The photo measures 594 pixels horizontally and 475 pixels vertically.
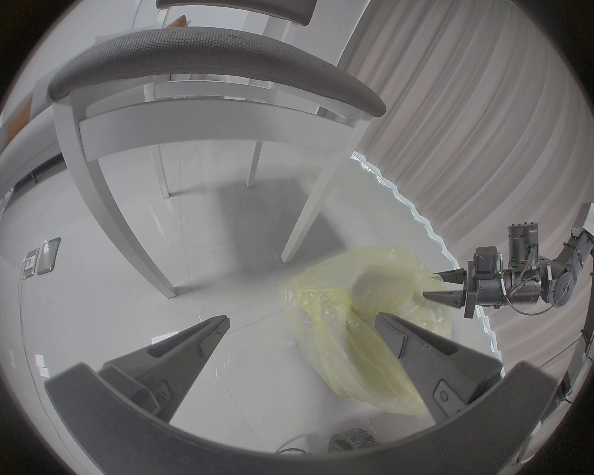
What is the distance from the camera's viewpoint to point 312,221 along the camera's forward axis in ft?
1.148

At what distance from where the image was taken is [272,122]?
14.2 cm

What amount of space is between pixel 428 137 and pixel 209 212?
1.524m

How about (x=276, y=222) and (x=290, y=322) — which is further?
(x=276, y=222)

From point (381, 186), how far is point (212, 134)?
4.446ft

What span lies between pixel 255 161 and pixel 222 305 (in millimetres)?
497

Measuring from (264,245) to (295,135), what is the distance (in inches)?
14.65

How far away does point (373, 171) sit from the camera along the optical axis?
53.15 inches

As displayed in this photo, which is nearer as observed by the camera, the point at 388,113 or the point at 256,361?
the point at 256,361

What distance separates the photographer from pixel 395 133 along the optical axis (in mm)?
1076

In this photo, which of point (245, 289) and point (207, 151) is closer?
point (245, 289)

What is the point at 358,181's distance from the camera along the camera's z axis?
106.0 cm

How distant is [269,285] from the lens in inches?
16.70

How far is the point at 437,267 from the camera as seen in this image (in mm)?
794

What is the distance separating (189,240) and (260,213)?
10.18 inches

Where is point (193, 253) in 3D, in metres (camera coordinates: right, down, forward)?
(-0.293, 0.041, 0.402)

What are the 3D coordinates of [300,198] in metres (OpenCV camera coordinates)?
(0.012, -0.177, 0.703)

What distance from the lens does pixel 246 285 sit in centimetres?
40.2

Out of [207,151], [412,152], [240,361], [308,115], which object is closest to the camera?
[308,115]

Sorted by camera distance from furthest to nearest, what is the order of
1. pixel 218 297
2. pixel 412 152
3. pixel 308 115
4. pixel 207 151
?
pixel 412 152
pixel 207 151
pixel 218 297
pixel 308 115

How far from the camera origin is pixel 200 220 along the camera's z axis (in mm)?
470

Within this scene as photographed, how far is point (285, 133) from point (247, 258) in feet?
1.198

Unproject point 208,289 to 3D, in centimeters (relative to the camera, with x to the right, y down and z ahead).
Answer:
(-22.4, 12.9, 36.3)
